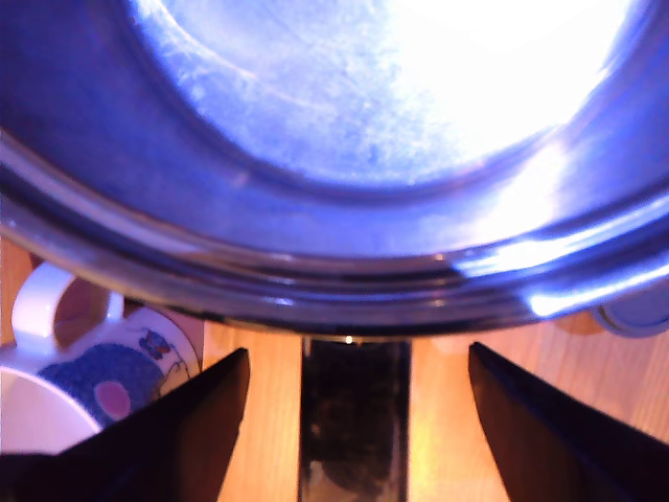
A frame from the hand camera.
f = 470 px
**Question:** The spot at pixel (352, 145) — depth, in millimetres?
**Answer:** 198

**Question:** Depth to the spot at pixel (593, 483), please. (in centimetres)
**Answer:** 8

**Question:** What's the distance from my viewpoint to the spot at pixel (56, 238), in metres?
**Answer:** 0.09

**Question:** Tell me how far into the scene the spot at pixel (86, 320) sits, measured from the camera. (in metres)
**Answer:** 0.19

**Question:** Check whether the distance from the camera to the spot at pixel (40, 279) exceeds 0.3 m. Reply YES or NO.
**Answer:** NO

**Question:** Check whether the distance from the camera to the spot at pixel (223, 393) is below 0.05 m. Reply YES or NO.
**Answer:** NO

